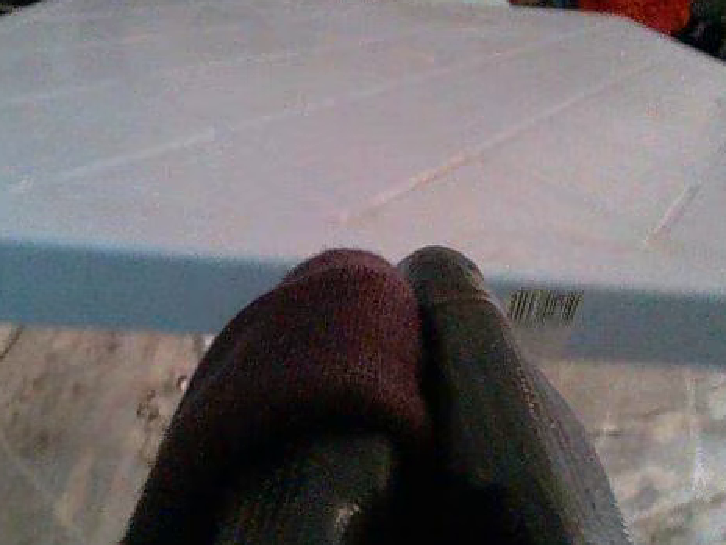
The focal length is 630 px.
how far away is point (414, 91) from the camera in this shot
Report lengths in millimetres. 473
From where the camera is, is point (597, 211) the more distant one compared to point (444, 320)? Yes
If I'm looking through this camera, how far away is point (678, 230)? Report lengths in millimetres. 320
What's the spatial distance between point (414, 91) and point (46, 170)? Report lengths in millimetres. 277
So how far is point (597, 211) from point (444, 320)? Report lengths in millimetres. 277
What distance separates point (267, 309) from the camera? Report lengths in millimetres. 71
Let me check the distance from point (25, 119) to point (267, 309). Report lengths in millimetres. 346
